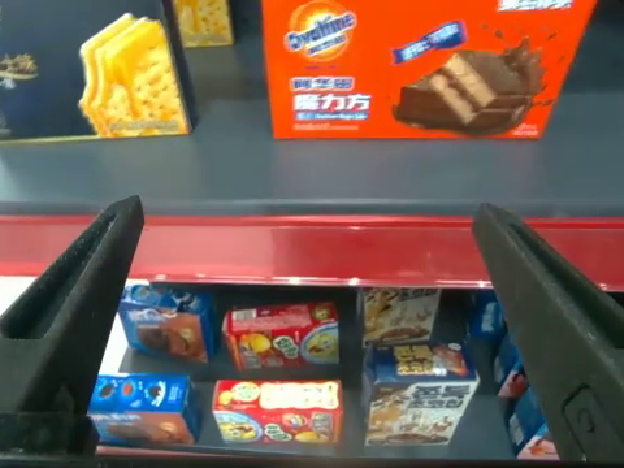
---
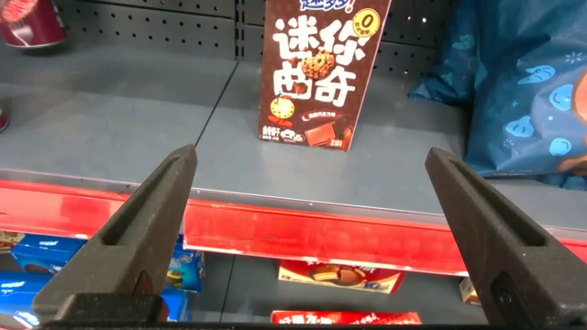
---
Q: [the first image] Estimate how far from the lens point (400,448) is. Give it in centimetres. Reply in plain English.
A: 51.0 cm or so.
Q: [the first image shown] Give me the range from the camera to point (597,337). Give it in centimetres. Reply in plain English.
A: Roughly 8.4 cm.
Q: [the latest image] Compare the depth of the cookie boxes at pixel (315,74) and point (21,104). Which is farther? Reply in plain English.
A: That would be point (21,104).
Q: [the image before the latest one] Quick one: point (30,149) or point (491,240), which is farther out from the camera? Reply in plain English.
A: Looks like point (30,149).
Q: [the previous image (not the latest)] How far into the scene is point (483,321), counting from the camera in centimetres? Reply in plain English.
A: 58.8 cm from the camera.
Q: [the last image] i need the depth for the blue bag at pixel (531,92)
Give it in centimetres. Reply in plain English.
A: It's 24.5 cm away.
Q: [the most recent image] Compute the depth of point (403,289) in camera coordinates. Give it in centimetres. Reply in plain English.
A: Looks like 59.5 cm.
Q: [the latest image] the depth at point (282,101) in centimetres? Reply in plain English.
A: That's 25.9 cm.
